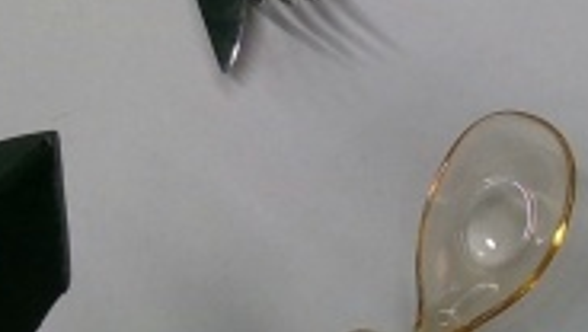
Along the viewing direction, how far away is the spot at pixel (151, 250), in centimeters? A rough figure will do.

15 cm.

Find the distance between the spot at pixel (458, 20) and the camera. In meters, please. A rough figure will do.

0.17 m.

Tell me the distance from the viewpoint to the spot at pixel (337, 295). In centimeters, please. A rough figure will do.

14 cm.

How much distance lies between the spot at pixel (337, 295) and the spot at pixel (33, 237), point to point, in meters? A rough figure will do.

0.07 m.

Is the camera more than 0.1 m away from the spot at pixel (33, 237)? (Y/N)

N.

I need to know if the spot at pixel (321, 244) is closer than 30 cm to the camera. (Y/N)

Y.

